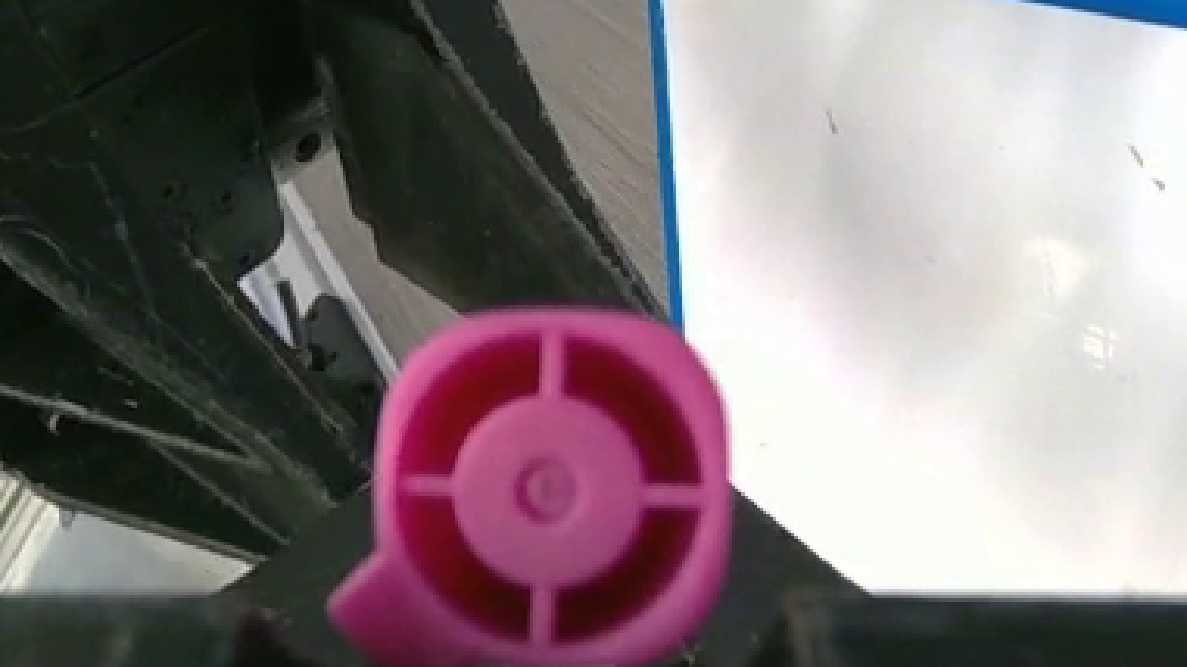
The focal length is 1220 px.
Question: Ignore everything else; how wide is the pink marker seen at [552, 447] in mm?
Answer: 18 mm

